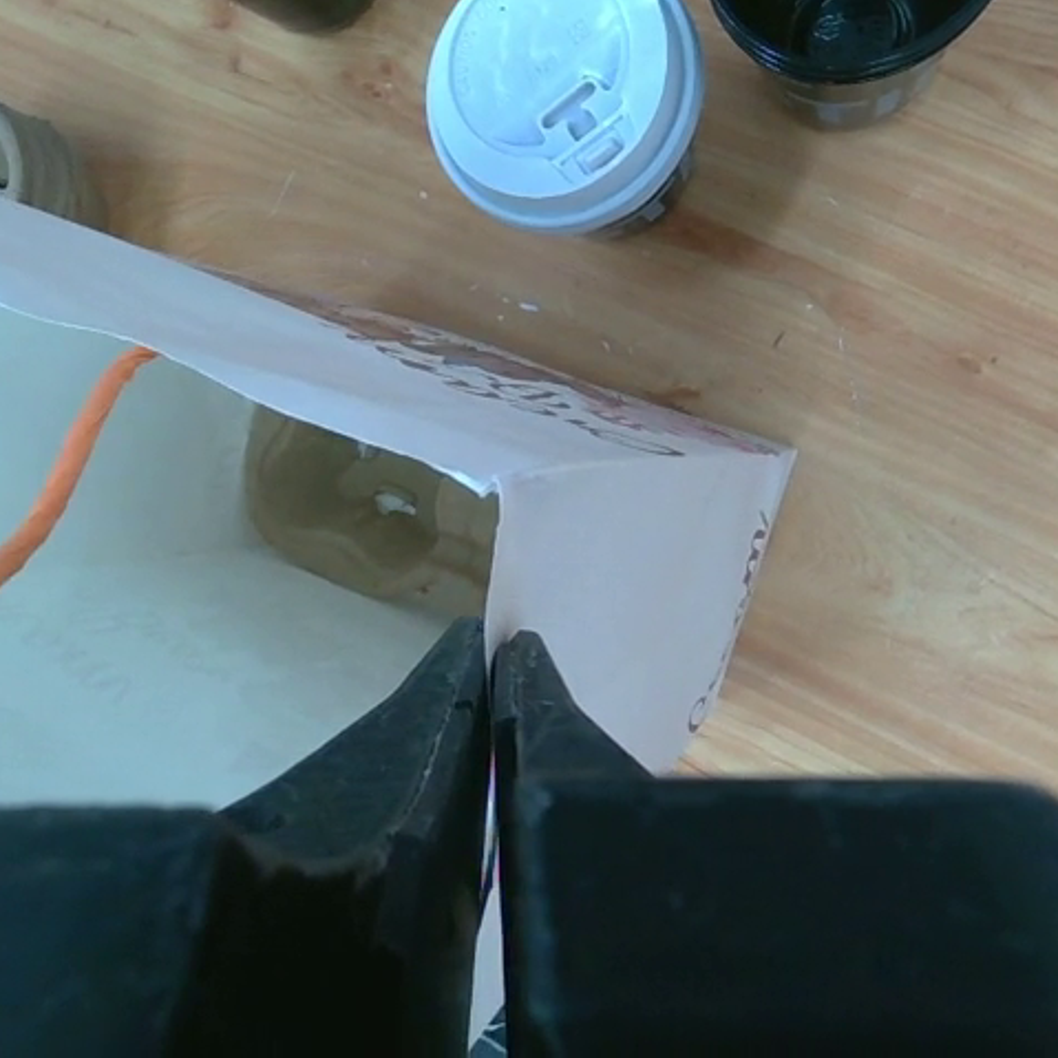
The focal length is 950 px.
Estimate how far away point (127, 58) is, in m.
0.457
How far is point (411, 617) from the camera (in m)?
0.389
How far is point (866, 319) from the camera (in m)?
0.367
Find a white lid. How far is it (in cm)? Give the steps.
Location: (564, 91)
Edges: (427, 115), (696, 115)
Size in the image = 696 - 427 = 269 px
Physical size ≈ 8.6 cm
Distance from the camera = focal length × physical size / size in the image = 950 × 8.6 / 269 = 30.4 cm
